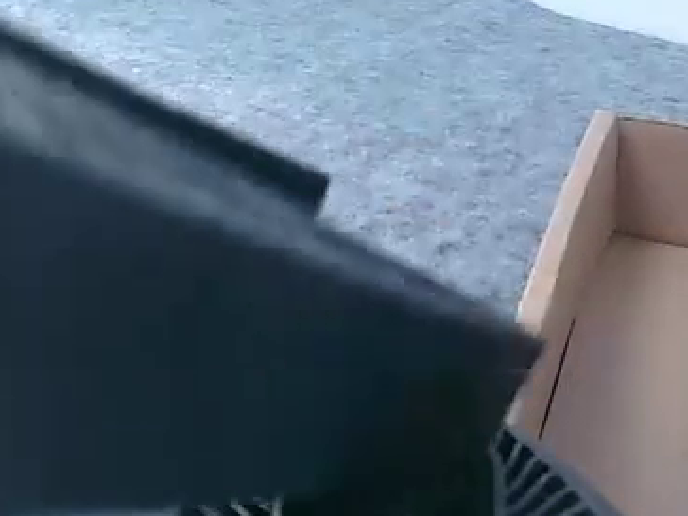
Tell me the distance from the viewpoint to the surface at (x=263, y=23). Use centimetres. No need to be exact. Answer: About 45 cm.
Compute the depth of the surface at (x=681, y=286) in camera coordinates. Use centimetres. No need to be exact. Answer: I'd estimate 24 cm.
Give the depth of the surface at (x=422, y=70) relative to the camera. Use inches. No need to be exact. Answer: Approximately 15 in.
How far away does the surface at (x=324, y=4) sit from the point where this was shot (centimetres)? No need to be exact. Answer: Maybe 48 cm.
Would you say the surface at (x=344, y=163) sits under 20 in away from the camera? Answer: Yes.
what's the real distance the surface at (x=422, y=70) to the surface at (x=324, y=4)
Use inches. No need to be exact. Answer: Roughly 4 in.
